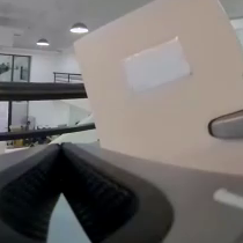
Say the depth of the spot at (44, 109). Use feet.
22.9
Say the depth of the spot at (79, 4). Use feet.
13.4
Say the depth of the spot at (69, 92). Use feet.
2.6
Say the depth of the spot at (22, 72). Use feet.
19.6
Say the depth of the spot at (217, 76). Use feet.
0.8
